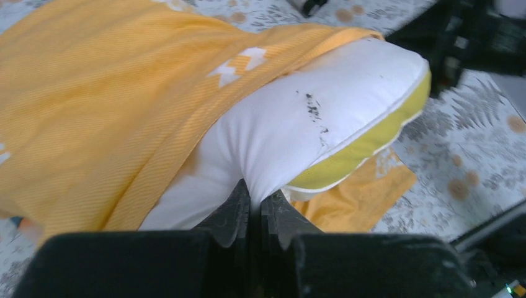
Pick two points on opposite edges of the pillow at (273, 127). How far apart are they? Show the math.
Actual size: about 6.5 cm
Edges: (255, 91), (307, 192)
Apparent size = sqrt((307 - 255)^2 + (192 - 91)^2) = 114 px
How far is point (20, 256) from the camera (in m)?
0.34
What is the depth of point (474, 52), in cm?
27.4
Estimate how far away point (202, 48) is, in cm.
34.9
